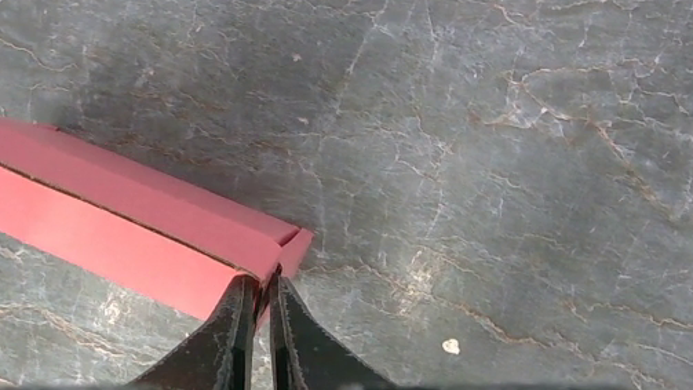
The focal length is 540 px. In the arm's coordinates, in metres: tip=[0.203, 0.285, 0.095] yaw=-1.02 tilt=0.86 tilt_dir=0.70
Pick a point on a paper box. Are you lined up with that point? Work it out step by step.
Paper box: pixel (167, 239)
Spot straight below the gripper: (259, 288)
Offset right in the image ≈ -0.027 m
Offset up in the image ≈ 0.014 m
Image right, in the arm's axes = (cos(yaw), sin(yaw)) = (cos(-1.02), sin(-1.02)) = (0.523, -0.852)
Image up, in the arm's axes = (-sin(yaw), cos(yaw)) = (0.852, 0.523)
Move = offset right * image right + offset up * image up = -0.027 * (0.523, -0.852) + 0.014 * (0.852, 0.523) = (-0.002, 0.030) m
Target = tip + move = (0.203, 0.285) + (-0.002, 0.030) = (0.201, 0.315) m
Distance to move = sqrt((-0.002)^2 + 0.030^2) = 0.030 m
Lined up (within 0.02 m)? 0.030 >= 0.02, so no
